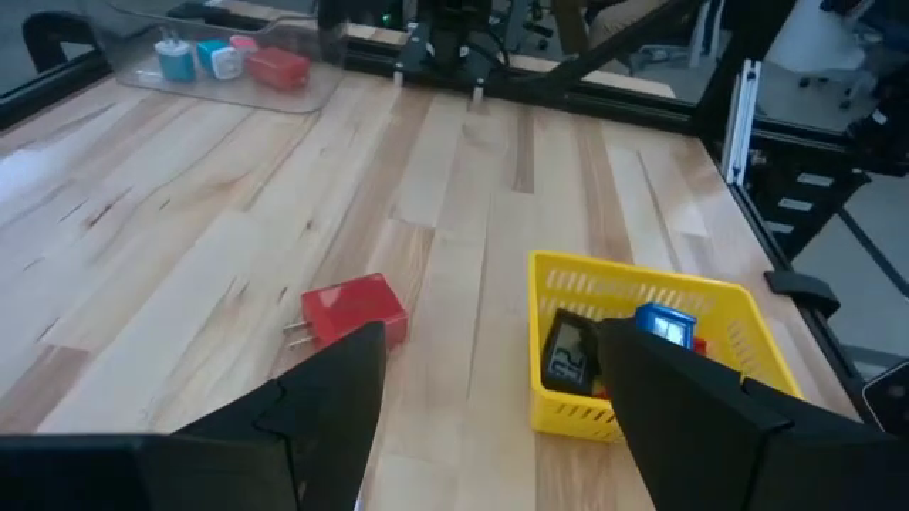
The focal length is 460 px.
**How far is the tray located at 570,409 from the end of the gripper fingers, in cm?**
15.3 cm

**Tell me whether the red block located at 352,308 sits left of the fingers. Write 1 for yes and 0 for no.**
1

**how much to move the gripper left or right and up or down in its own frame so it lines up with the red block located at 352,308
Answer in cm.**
left by 7.7 cm, down by 7.3 cm

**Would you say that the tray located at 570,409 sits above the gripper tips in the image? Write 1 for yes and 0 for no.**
0

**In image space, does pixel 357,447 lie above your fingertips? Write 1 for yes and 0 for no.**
0

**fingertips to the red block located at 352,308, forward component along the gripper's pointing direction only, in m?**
0.167 m

